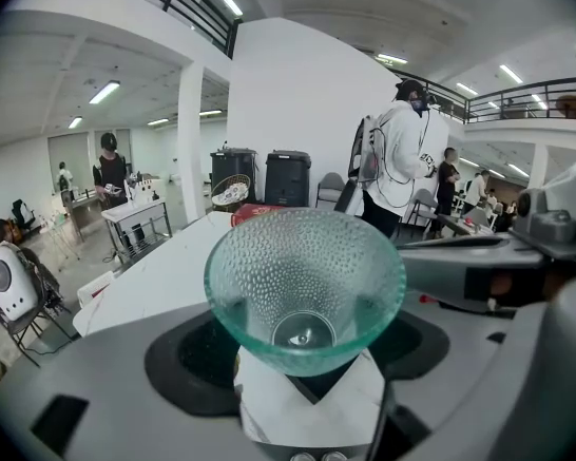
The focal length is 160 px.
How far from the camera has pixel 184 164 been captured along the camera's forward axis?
6.465 feet

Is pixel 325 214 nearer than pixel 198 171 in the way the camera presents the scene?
Yes

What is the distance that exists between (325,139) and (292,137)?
0.526 metres

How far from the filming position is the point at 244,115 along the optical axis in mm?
2299

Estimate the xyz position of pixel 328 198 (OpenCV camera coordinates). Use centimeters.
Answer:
(65.0, -50.8, 246.5)

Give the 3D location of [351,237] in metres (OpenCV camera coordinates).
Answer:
(0.039, 0.005, 0.093)

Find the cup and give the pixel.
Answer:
(305, 289)

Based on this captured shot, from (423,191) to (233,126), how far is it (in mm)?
3581

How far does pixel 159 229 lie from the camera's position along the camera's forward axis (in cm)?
228.2

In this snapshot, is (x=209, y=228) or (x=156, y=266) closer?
(x=156, y=266)

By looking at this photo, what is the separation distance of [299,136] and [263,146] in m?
0.619

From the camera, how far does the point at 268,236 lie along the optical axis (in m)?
0.099

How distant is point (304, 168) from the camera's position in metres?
1.917

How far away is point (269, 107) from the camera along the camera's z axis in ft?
7.132

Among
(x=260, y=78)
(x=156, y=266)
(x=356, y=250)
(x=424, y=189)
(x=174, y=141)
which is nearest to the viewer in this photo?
(x=356, y=250)

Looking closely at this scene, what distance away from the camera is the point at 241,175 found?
2029mm

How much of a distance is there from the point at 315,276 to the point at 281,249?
1.20 inches

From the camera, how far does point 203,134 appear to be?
3.907 meters
